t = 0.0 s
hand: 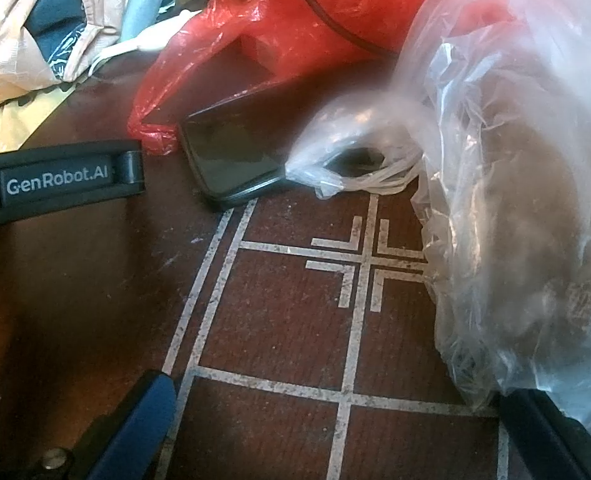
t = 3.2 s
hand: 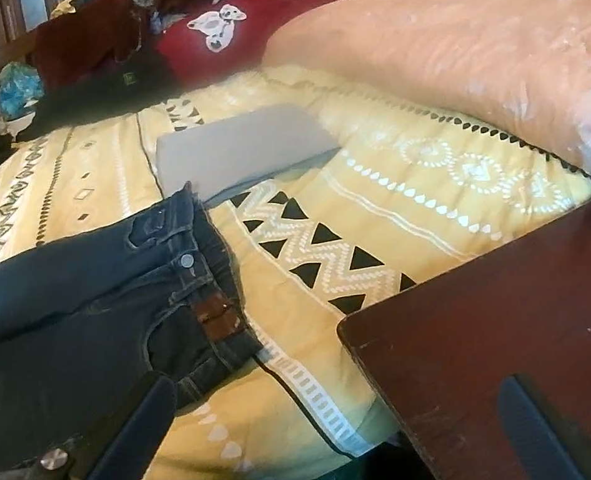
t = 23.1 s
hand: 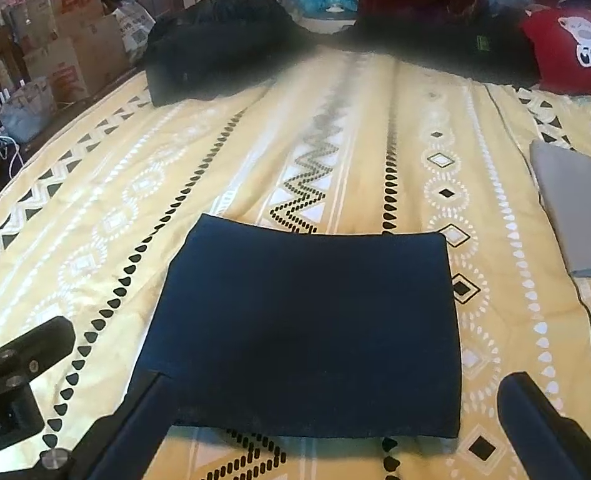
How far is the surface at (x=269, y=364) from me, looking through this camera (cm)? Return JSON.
{"answer_cm": 34.4}

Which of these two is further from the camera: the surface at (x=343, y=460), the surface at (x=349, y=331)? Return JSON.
{"answer": "surface at (x=349, y=331)"}

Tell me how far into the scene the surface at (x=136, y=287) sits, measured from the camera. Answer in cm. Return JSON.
{"answer_cm": 46.1}

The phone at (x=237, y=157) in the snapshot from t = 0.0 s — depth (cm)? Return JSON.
{"answer_cm": 18.1}

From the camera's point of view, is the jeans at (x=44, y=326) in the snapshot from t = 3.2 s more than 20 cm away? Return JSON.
{"answer": true}

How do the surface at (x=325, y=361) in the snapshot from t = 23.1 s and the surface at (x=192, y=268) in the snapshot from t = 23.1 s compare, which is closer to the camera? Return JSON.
{"answer": "surface at (x=325, y=361) in the snapshot from t = 23.1 s"}

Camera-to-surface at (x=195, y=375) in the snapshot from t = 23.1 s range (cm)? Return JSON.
{"answer_cm": 34.1}

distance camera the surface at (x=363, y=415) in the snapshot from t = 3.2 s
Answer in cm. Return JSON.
{"answer_cm": 31.6}

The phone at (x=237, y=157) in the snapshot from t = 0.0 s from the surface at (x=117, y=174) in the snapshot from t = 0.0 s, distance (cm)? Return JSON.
{"answer_cm": 6.5}

